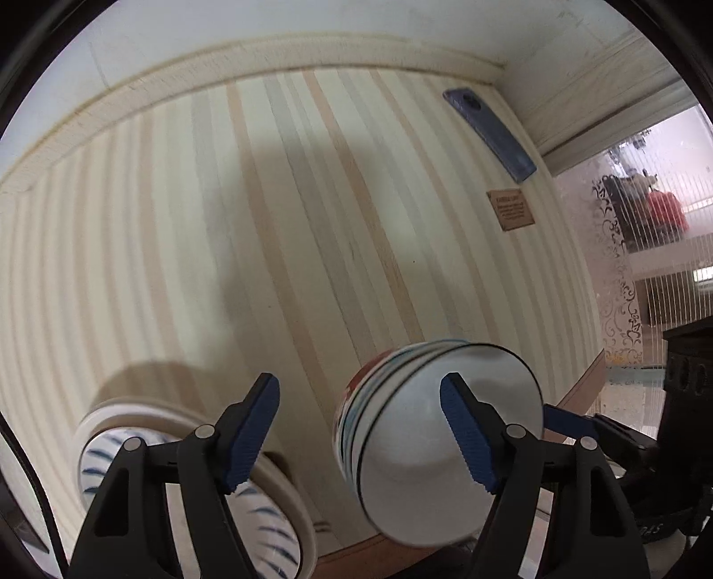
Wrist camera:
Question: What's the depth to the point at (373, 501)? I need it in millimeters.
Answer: approx. 90 mm

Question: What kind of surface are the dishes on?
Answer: A pale tabletop with stripes

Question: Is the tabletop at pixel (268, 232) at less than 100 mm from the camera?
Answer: no

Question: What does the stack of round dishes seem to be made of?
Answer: The dishes look like they are made of glazed ceramic.

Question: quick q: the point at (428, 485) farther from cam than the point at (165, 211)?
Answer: no

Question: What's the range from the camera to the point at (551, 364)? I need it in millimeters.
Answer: approx. 249 mm

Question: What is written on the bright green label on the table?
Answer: The label is brown, not green.

